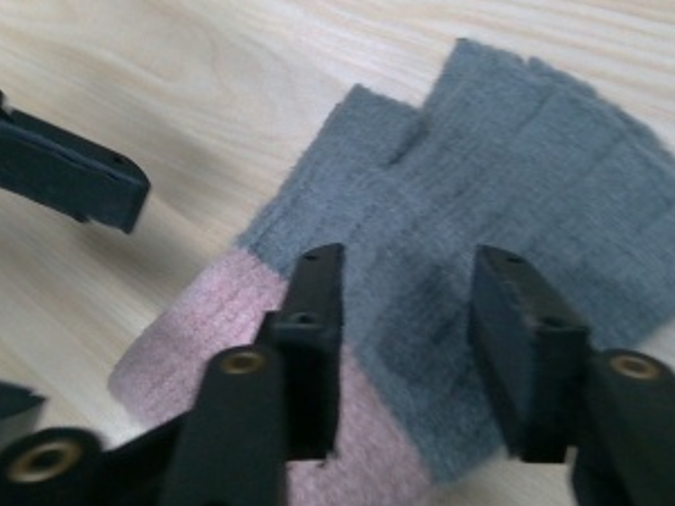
In this image, the depth of the spot at pixel 268,115 is roughly 7.4 inches.
The spot at pixel 70,68 lies at roughly 8.9 inches from the camera.
The estimated depth of the spot at pixel 70,57 from the camera is 9.0 inches.
The depth of the spot at pixel 253,5 is 8.1 inches.
From the look of it, the spot at pixel 100,205 is 5.8 inches from the camera.
From the look of it, the spot at pixel 408,320 is 4.9 inches from the camera.
The spot at pixel 165,399 appears at a camera distance of 5.2 inches.
Measured point to point, the spot at pixel 165,399 and the spot at pixel 408,320 are 2.6 inches apart.
